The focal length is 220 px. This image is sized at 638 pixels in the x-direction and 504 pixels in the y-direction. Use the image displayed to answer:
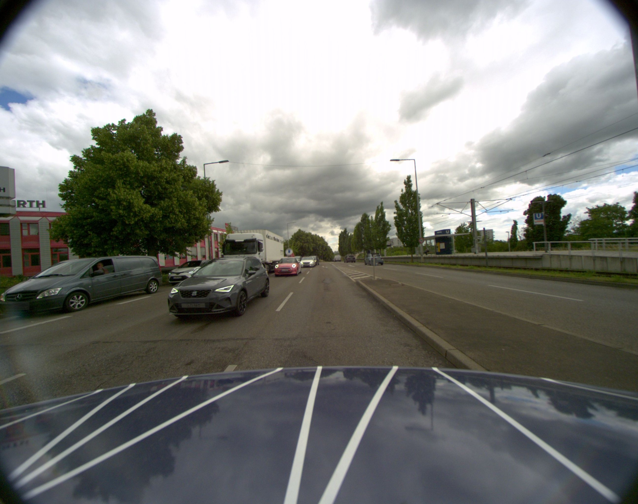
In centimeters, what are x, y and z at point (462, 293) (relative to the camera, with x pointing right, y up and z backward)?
(535, -146, -842)

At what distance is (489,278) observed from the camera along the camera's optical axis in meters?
12.0

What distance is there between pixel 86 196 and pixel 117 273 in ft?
28.9

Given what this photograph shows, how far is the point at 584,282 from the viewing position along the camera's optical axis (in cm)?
878

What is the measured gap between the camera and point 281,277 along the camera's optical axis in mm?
16994

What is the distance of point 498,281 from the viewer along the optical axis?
10.9m

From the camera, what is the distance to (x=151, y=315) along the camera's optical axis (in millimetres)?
6849

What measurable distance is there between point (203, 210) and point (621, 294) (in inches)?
828

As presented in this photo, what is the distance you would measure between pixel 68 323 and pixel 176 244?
1202 cm

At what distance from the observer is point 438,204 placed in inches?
1011

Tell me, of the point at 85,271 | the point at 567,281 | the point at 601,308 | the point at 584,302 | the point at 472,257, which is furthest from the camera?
the point at 472,257

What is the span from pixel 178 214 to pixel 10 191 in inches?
484

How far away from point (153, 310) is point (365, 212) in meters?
44.0

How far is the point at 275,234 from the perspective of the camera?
20871mm

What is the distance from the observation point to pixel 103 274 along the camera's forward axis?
8.57m

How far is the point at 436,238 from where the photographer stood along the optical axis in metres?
33.5

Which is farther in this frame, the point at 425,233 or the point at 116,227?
the point at 425,233

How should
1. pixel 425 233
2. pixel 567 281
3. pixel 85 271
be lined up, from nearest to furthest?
pixel 85 271 → pixel 567 281 → pixel 425 233

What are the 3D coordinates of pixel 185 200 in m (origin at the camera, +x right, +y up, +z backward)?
(-8.92, 3.58, -14.86)

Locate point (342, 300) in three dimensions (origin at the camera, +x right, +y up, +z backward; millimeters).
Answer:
(755, -1606, -7791)

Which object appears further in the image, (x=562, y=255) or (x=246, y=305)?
(x=562, y=255)

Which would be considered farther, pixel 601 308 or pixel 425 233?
pixel 425 233

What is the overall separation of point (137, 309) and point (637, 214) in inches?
2072
